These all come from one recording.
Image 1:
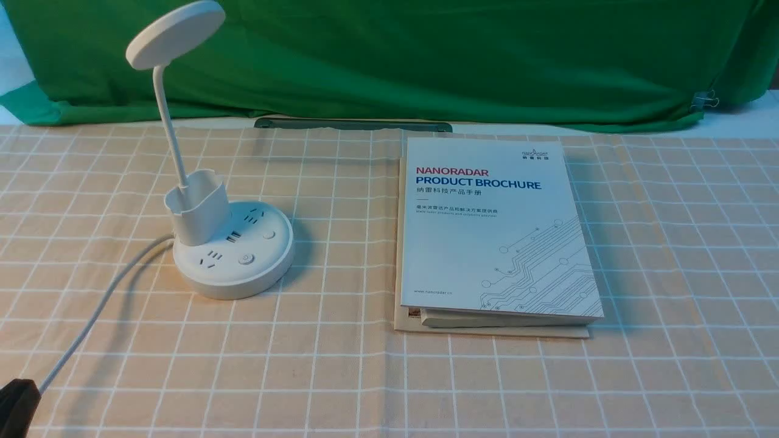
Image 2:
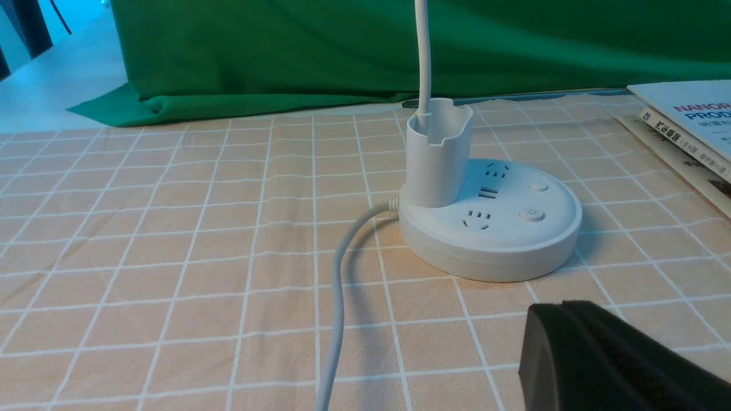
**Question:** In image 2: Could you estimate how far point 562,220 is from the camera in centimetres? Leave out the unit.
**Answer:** 36.1

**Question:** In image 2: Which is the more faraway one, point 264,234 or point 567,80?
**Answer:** point 567,80

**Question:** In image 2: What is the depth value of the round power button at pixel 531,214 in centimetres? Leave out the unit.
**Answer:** 36.1

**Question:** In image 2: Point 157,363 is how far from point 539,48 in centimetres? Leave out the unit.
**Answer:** 53.0

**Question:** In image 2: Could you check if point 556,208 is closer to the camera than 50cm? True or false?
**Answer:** True.

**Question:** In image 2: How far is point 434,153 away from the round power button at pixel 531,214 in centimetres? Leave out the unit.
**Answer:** 8.1

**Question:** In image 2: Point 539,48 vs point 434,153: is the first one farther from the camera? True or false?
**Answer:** True.

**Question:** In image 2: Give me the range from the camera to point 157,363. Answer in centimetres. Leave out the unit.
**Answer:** 30.8

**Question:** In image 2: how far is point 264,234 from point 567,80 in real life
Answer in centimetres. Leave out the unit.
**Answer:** 43.1

